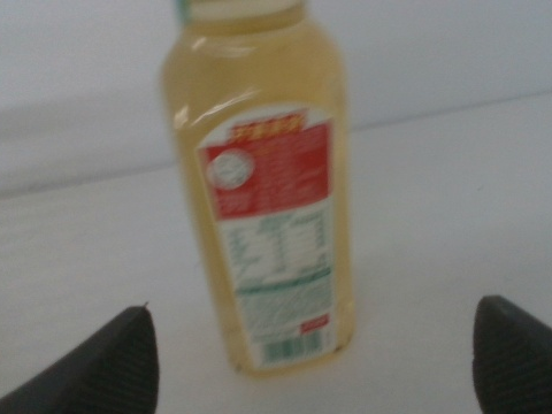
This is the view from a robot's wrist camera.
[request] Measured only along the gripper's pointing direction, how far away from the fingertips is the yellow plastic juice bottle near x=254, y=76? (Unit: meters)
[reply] 0.063 meters
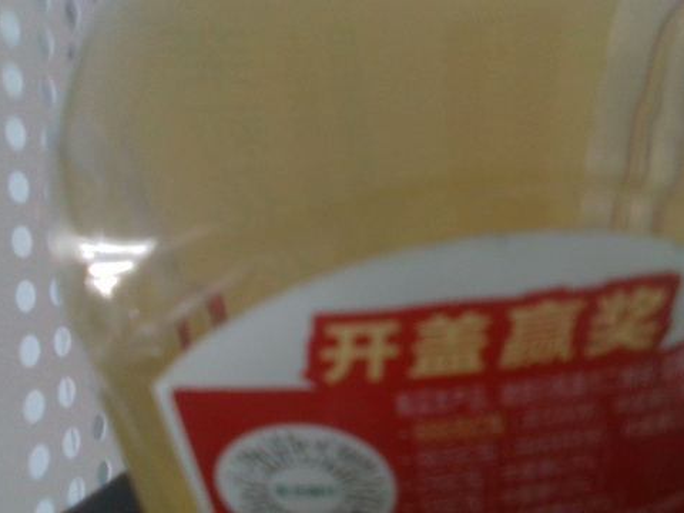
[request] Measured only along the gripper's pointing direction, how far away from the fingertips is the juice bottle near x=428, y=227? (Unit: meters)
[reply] 0.168 meters
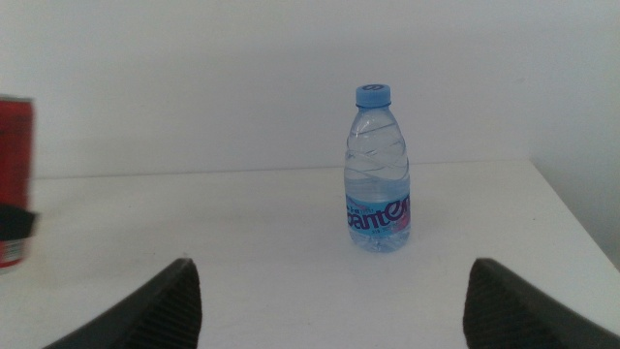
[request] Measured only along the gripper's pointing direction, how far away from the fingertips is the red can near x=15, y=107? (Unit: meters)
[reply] 0.260 meters
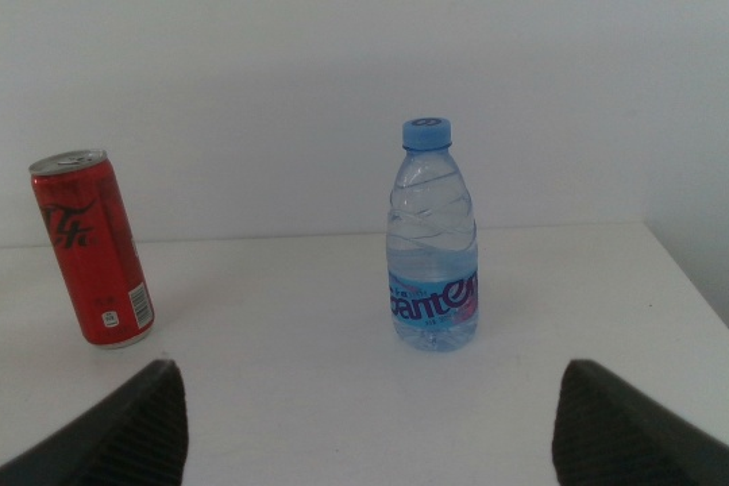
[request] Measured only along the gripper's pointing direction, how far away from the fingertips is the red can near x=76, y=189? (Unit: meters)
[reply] 0.309 meters
